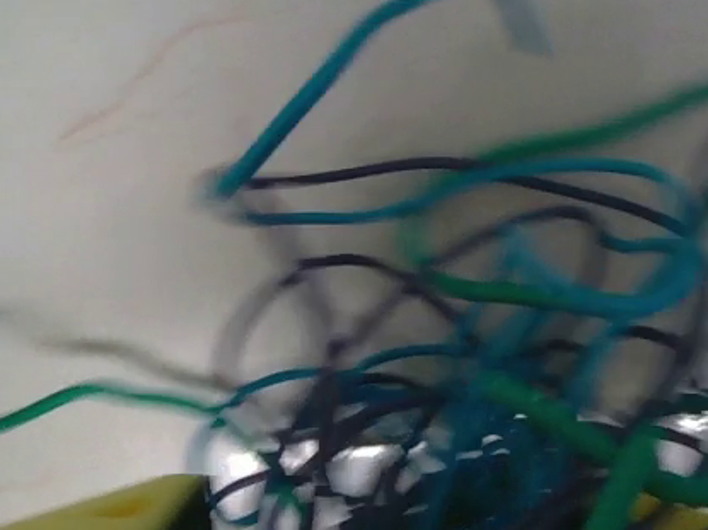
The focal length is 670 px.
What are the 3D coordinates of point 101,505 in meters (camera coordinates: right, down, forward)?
(-0.030, 0.029, 0.081)

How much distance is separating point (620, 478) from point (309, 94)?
3.02 inches

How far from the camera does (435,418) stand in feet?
0.365

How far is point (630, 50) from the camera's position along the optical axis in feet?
0.331

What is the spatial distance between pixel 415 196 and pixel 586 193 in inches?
1.11

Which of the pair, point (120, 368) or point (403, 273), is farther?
point (120, 368)

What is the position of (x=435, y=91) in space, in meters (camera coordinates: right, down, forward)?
(0.014, -0.029, 0.110)

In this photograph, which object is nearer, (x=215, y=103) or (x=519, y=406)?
(x=519, y=406)

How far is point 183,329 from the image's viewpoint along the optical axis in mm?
134

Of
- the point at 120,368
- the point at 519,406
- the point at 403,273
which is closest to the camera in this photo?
the point at 519,406

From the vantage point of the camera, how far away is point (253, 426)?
0.136 m

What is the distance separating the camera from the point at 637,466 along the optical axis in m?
0.073

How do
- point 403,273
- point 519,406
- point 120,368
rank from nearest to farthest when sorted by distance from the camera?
point 519,406, point 403,273, point 120,368

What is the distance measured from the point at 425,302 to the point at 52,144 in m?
0.078

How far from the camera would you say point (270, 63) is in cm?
11.6

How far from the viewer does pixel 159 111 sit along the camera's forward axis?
0.406 ft

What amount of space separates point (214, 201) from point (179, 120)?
16 mm

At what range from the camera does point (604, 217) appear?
0.108 meters

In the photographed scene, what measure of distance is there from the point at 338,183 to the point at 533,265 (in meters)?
0.036

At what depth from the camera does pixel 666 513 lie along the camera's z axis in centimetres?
7.4

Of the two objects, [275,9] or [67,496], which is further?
[67,496]

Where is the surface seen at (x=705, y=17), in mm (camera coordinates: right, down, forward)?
(52, -37, 97)

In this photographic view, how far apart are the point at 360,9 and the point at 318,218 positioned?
0.119ft
